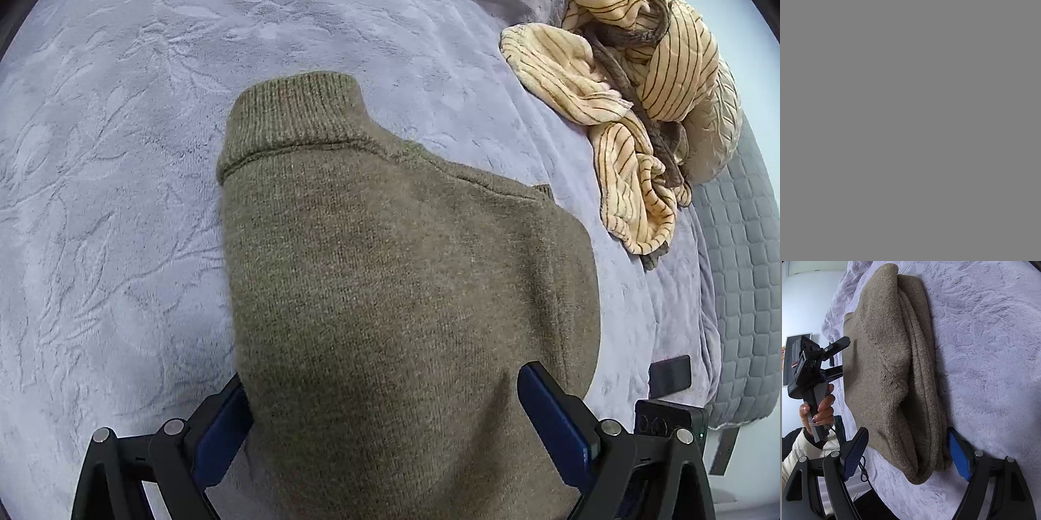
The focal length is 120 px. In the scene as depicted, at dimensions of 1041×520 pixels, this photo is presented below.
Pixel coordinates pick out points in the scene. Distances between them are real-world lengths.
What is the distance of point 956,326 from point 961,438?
0.297 ft

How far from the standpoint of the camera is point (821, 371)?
20.4 centimetres

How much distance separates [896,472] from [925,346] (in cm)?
18.0

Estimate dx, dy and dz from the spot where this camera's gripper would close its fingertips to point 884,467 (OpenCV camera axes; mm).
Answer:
(-46, 103, 69)

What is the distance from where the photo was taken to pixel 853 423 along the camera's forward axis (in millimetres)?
425

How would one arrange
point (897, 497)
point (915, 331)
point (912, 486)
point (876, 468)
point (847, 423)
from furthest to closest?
point (847, 423)
point (876, 468)
point (897, 497)
point (912, 486)
point (915, 331)

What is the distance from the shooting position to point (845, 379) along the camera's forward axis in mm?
203

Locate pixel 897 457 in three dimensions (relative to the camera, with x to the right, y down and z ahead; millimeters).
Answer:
(-11, 50, 82)

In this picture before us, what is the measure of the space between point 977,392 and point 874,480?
0.343m

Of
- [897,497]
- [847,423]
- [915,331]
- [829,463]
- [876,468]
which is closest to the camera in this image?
[829,463]

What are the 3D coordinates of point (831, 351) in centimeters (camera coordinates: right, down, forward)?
(-13.2, -6.6, 16.4)

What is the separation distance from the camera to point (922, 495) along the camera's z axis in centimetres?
11.1

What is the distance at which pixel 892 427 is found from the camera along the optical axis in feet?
0.280

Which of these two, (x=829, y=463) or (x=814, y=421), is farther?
(x=814, y=421)

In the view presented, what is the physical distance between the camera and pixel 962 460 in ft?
0.229

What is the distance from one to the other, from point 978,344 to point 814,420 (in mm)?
275

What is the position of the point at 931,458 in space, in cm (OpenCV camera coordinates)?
(1.7, 5.4, 8.7)

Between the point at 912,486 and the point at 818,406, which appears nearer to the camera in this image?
the point at 912,486

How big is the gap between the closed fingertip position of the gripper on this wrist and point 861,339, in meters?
0.137

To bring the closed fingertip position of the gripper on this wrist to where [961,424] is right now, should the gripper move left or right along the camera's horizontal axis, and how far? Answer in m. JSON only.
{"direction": "right", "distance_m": 0.044}

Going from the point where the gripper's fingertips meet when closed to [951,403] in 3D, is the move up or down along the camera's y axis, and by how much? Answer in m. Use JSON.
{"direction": "up", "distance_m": 0.032}

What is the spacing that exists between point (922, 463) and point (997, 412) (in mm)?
72

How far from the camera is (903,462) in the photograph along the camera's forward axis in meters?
0.082

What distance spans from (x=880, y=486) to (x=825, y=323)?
2.543ft

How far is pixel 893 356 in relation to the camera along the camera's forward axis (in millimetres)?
95

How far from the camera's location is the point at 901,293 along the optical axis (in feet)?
0.297

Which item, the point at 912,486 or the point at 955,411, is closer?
the point at 955,411
